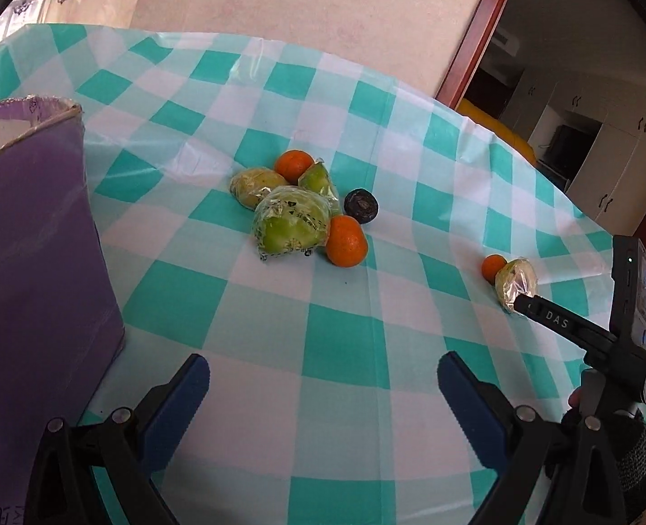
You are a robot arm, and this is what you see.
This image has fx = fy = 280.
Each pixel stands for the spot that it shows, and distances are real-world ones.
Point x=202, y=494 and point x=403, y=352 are 15.3cm apart.
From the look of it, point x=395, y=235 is 30.5cm from the camera.
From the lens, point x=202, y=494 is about 8.0cm away.
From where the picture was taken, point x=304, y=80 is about 30.7cm away.
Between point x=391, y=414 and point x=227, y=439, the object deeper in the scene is point x=391, y=414.
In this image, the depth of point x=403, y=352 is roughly 18.1cm.
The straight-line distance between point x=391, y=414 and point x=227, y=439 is 9.3cm.
